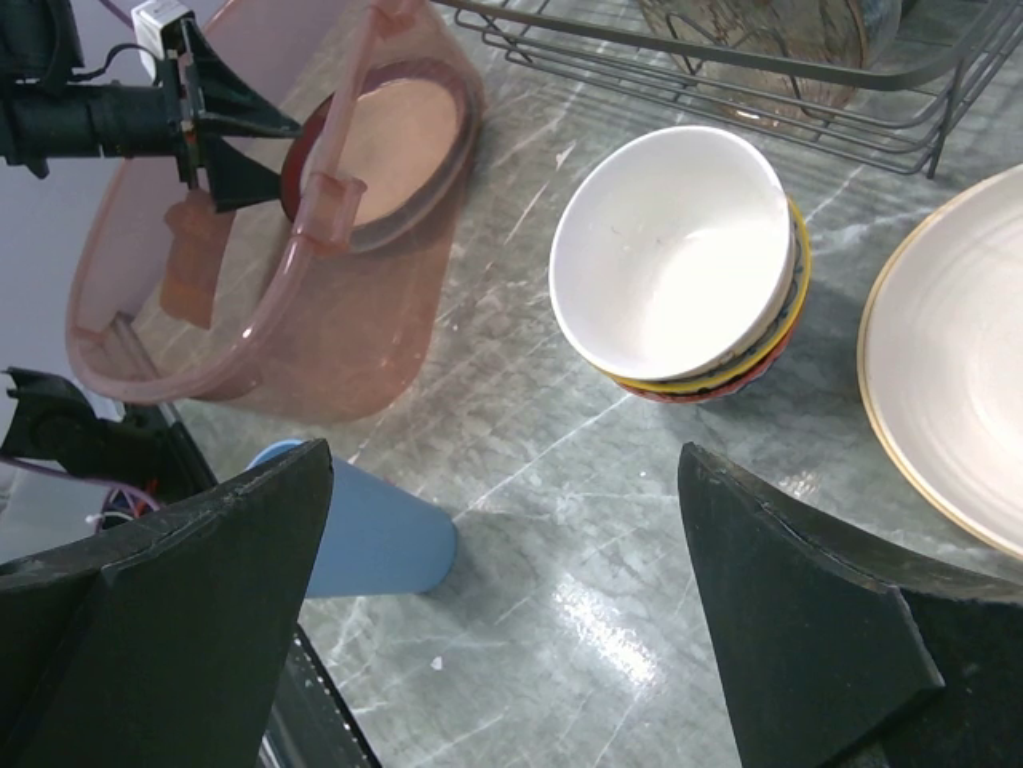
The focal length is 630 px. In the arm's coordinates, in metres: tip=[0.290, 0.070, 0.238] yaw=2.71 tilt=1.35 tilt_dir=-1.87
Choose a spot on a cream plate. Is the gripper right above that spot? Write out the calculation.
Cream plate: at (959, 367)
Going straight down, the gripper lands at: (743, 576)
Error right in the picture: about 0.117 m
Error up in the picture: about 0.085 m
Picture right, in the arm's axes = (cos(yaw), sin(yaw)) = (cos(2.71), sin(2.71)) = (-0.908, 0.418)
Picture up, in the arm's axes = (-sin(yaw), cos(yaw)) = (-0.418, -0.908)
Move = error right * picture right + error up * picture up = 0.117 * (-0.908, 0.418) + 0.085 * (-0.418, -0.908) = (-0.142, -0.028) m
Goal = tip + move = (0.290, 0.070) + (-0.142, -0.028) = (0.148, 0.042) m
Length of the move = sqrt((-0.142)^2 + (-0.028)^2) = 0.145 m
Lined up (within 0.02 m)? 0.145 >= 0.02, so no
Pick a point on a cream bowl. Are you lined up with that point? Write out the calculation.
Cream bowl: at (672, 255)
Going straight down, the gripper lands at: (743, 576)
Error right in the picture: about 0.007 m (measured in the arm's xy plane; from this camera angle, the point appears left of the landing spot)
Error up in the picture: about 0.144 m
Picture right, in the arm's axes = (cos(yaw), sin(yaw)) = (cos(2.71), sin(2.71)) = (-0.908, 0.418)
Picture up, in the arm's axes = (-sin(yaw), cos(yaw)) = (-0.418, -0.908)
Move = error right * picture right + error up * picture up = 0.007 * (-0.908, 0.418) + 0.144 * (-0.418, -0.908) = (-0.067, -0.128) m
Goal = tip + move = (0.290, 0.070) + (-0.067, -0.128) = (0.223, -0.058) m
Length of the move = sqrt((-0.067)^2 + (-0.128)^2) = 0.144 m
Lined up (within 0.02 m)? 0.144 >= 0.02, so no
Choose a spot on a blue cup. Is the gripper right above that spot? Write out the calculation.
Blue cup: at (376, 544)
Going straight down, the gripper lands at: (743, 576)
Error right in the picture: about -0.180 m
Error up in the picture: about 0.020 m
Picture right, in the arm's axes = (cos(yaw), sin(yaw)) = (cos(2.71), sin(2.71)) = (-0.908, 0.418)
Picture up, in the arm's axes = (-sin(yaw), cos(yaw)) = (-0.418, -0.908)
Move = error right * picture right + error up * picture up = -0.180 * (-0.908, 0.418) + 0.020 * (-0.418, -0.908) = (0.155, -0.093) m
Goal = tip + move = (0.290, 0.070) + (0.155, -0.093) = (0.445, -0.023) m
Length of the move = sqrt(0.155^2 + (-0.093)^2) = 0.181 m
Lined up (within 0.02 m)? 0.181 >= 0.02, so no
